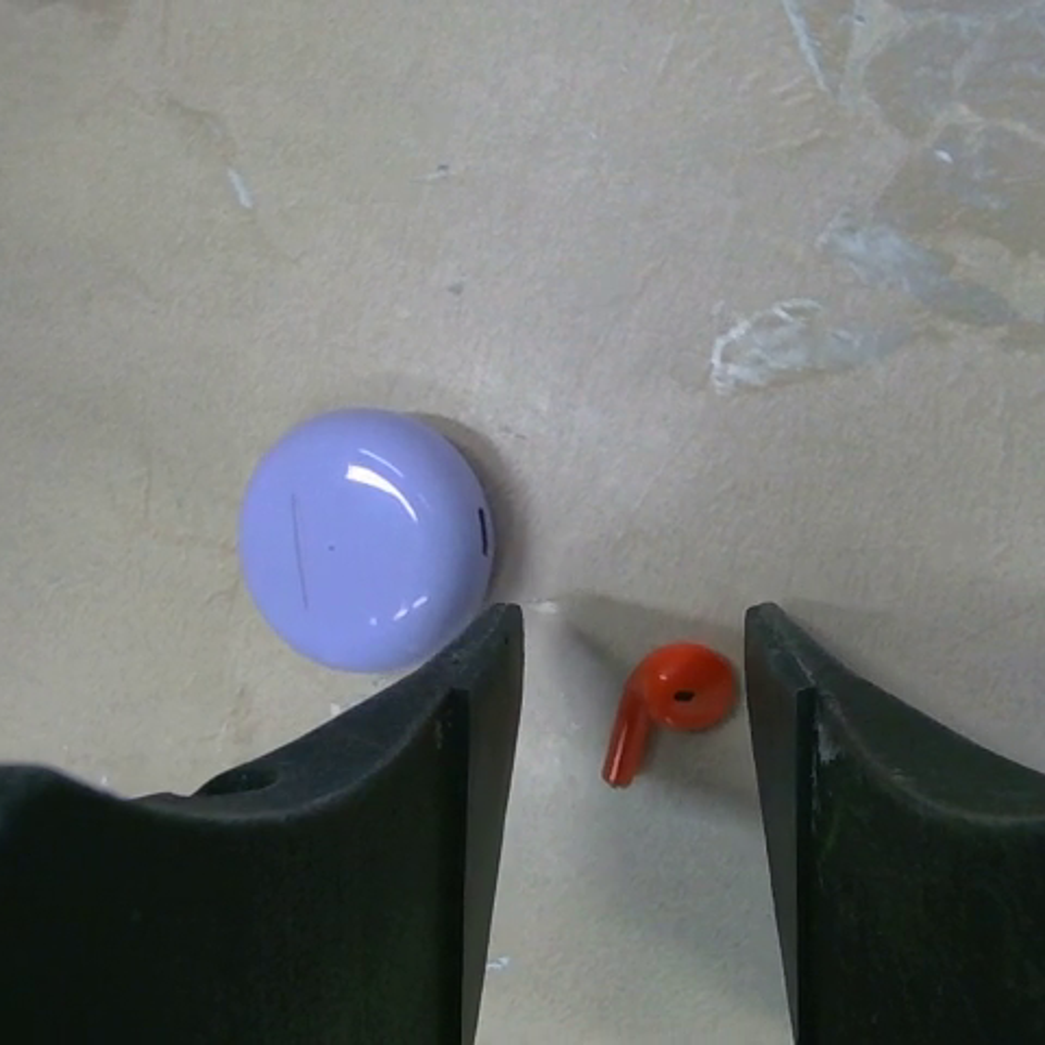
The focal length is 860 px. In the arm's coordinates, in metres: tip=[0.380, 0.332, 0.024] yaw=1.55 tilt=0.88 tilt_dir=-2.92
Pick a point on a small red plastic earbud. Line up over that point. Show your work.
Small red plastic earbud: at (682, 686)
Going straight down, the gripper lands at: (649, 616)
Offset right in the picture ~ 0.007 m
Offset up in the picture ~ -0.012 m
Picture right, in the arm's axes = (cos(yaw), sin(yaw)) = (cos(1.55), sin(1.55)) = (0.021, 1.000)
Picture up, in the arm's axes = (-sin(yaw), cos(yaw)) = (-1.000, 0.021)
Move = offset right * picture right + offset up * picture up = 0.007 * (0.021, 1.000) + (-0.012) * (-1.000, 0.021) = (0.012, 0.007) m
New position = tip + move = (0.380, 0.332) + (0.012, 0.007) = (0.392, 0.339) m
Distance to move = sqrt(0.012**2 + 0.007**2) = 0.014 m
Already lined up (within 0.02 m)? 0.014 < 0.02, so yes
